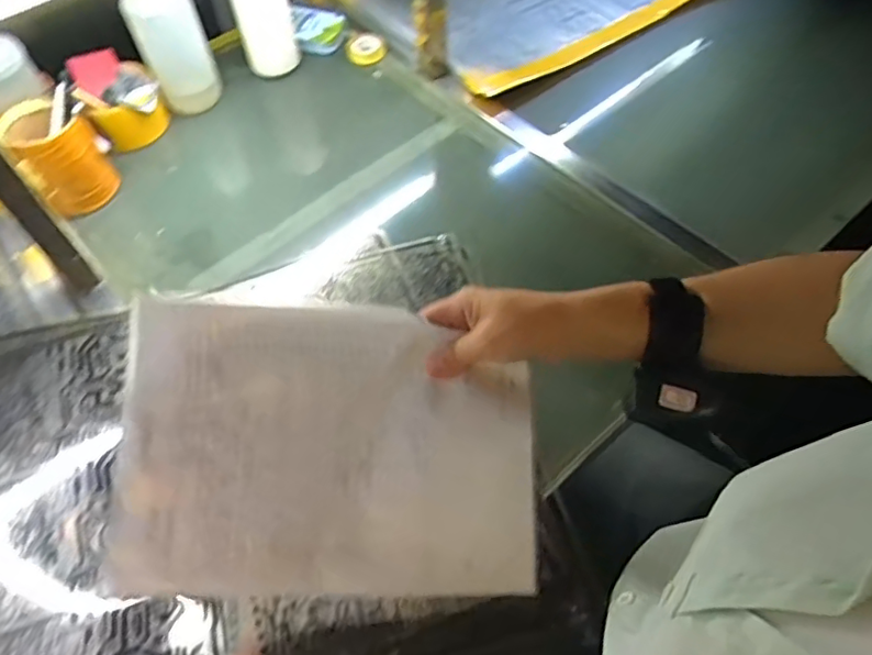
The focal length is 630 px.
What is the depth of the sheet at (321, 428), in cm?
47.8
